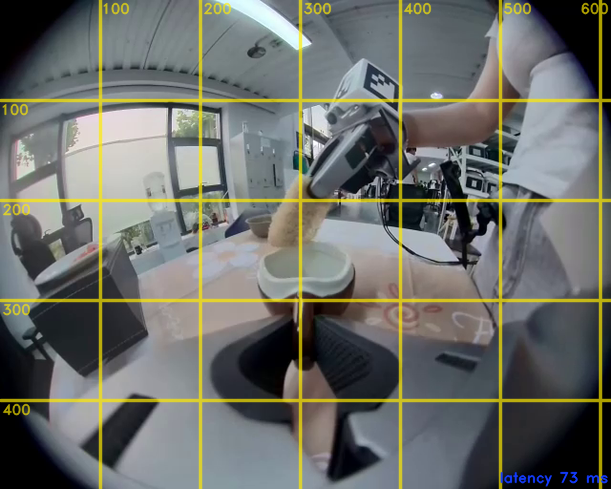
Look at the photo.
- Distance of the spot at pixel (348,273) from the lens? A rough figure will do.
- ~0.13 m
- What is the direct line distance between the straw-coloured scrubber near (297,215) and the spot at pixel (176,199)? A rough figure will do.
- ~2.58 m
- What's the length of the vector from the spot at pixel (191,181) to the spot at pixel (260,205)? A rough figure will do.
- ~1.22 m
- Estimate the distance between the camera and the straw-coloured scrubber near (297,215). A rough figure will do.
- ~0.16 m
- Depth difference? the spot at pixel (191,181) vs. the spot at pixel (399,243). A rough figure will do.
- ~1.56 m
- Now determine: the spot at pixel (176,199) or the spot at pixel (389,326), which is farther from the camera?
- the spot at pixel (176,199)
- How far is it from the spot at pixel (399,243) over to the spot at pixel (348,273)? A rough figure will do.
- ~0.27 m
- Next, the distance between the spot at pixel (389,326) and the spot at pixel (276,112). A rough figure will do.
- ~3.88 m
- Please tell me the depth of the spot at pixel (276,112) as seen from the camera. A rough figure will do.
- ~2.50 m
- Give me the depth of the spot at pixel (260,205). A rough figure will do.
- ~2.30 m
